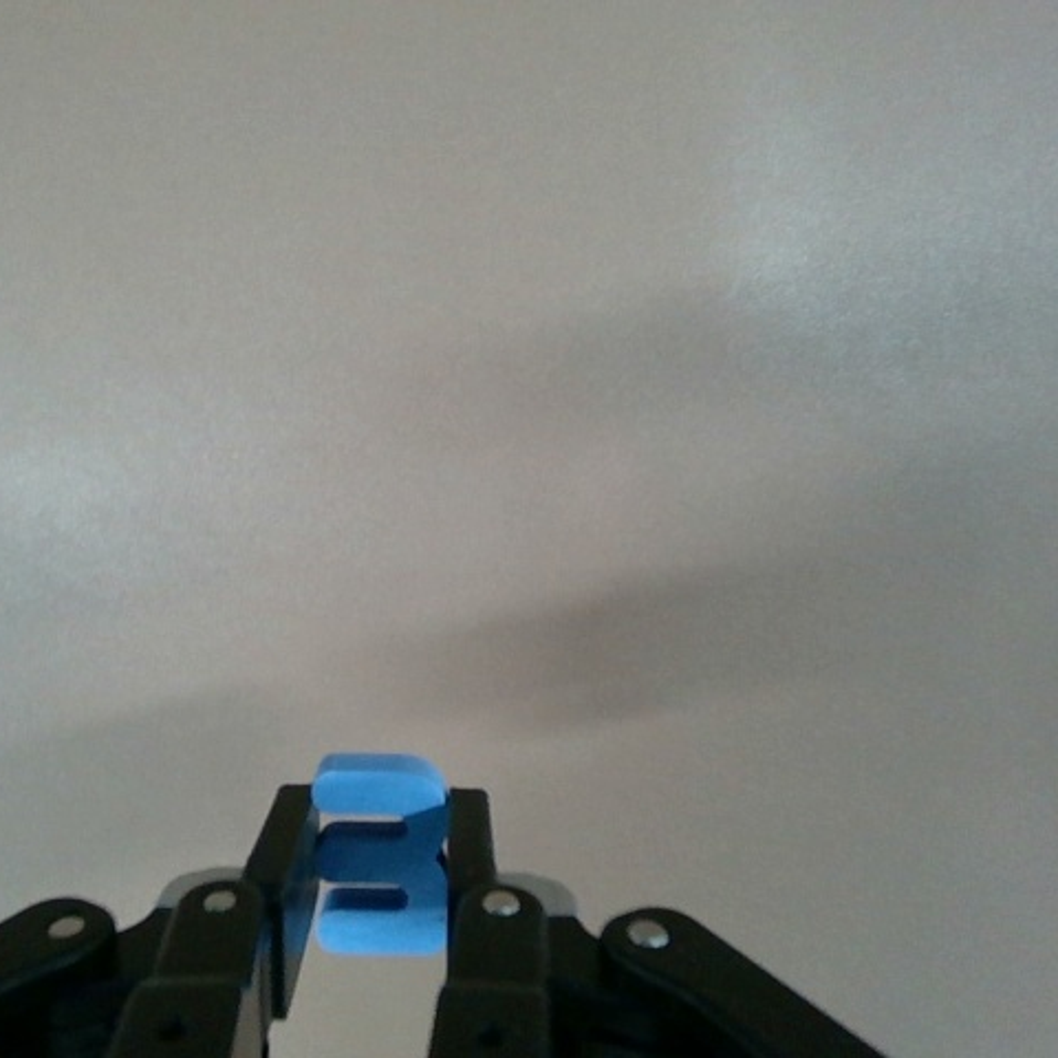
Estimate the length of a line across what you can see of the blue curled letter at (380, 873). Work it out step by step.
Real size ~ 3.5 cm
Endpoints: (380, 754), (380, 953)
Size in the image = 953 - 754 = 199 px
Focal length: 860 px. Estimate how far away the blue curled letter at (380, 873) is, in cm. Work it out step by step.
Depth = focal length * real size / size in the image = 860 * 3.5 / 199 = 15.1 cm
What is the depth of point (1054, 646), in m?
0.253
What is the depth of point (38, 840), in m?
0.264
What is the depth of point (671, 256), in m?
0.240
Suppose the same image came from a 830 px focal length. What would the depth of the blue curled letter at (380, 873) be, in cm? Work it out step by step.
Depth = focal length * real size / size in the image = 830 * 3.5 / 199 = 14.6 cm
